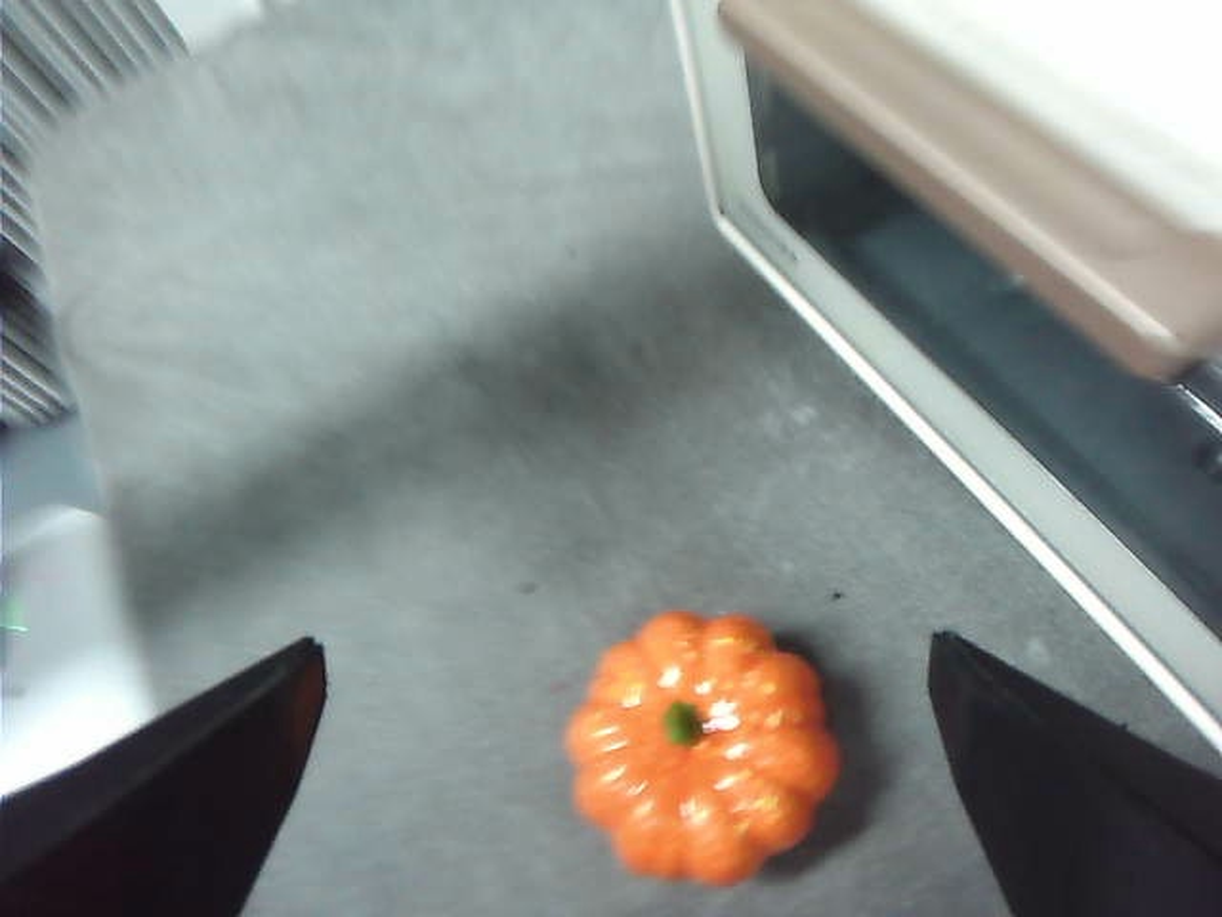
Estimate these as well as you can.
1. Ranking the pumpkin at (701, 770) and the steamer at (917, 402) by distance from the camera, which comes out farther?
The steamer.
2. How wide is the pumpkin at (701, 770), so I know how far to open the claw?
Approximately 3.2 in.
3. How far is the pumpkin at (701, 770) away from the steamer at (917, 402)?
Approximately 6.0 in.
